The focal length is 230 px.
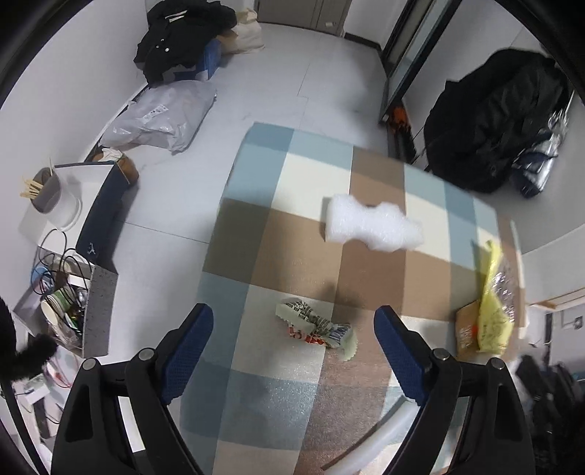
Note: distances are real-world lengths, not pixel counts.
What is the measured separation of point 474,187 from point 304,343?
1.602 feet

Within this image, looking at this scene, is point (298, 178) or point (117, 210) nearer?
point (298, 178)

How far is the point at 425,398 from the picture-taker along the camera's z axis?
5.6 cm

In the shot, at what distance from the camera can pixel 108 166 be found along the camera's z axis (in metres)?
0.40

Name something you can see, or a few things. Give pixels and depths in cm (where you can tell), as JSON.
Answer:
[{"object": "checked cloth", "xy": [255, 226], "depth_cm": 17.1}, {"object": "grey box", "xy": [98, 303]}, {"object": "crushed snack wrapper", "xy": [316, 323], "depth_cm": 14.2}]

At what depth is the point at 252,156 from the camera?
0.626 ft

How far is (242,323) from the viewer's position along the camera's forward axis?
148mm

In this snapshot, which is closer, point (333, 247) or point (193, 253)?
point (333, 247)

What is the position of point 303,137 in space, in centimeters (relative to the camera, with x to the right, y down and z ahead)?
(1.2, -11.3, 20.8)

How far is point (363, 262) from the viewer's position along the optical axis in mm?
177

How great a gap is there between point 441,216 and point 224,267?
22.7 centimetres

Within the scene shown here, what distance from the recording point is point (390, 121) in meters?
0.83

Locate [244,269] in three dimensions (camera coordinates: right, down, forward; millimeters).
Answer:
(-34, 15, 159)

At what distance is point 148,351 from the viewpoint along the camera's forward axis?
2.69 inches

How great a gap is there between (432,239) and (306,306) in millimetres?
149

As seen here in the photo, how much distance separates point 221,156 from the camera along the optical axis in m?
0.69

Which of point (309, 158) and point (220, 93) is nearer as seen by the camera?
point (309, 158)

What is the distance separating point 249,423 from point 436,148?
0.60 m
